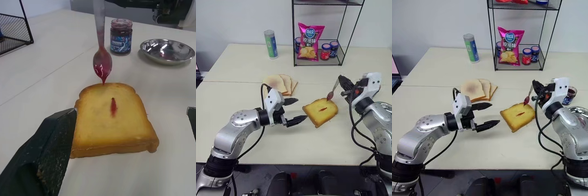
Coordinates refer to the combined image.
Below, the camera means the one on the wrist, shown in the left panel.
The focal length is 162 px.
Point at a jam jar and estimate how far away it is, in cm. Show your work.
Pixel: (121, 36)
Edges: (120, 55), (121, 19)
Span in the image = √((121 − 120)² + (55 − 19)²) = 36 px
Actual span ≈ 8.8 cm
Depth = focal length × actual span ÷ span in the image = 162 × 8.8 ÷ 36 = 39.6 cm
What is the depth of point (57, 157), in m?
0.07
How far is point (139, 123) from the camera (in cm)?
21.2
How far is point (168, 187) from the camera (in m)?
0.17
